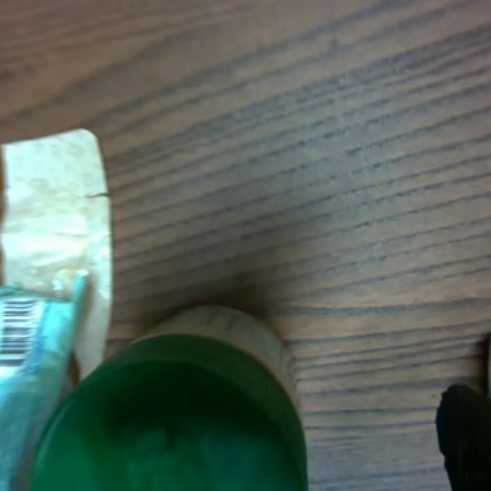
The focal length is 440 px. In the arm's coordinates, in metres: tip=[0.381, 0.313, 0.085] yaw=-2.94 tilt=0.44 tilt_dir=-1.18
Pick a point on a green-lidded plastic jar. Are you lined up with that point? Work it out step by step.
Green-lidded plastic jar: at (177, 422)
Where the gripper would land: (227, 397)
Error right in the image ~ -0.011 m
Error up in the image ~ -0.006 m
Image right, in the arm's axes = (cos(yaw), sin(yaw)) = (cos(-2.94), sin(-2.94)) = (-0.980, -0.200)
Image up, in the arm's axes = (-sin(yaw), cos(yaw)) = (0.200, -0.980)
Move = error right * image right + error up * image up = -0.011 * (-0.980, -0.200) + (-0.006) * (0.200, -0.980) = (0.010, 0.008) m
Target = tip + move = (0.381, 0.313) + (0.010, 0.008) = (0.391, 0.321) m
Length of the move = sqrt(0.010**2 + 0.008**2) = 0.013 m
Lined up (within 0.02 m)? 0.013 < 0.02, so yes
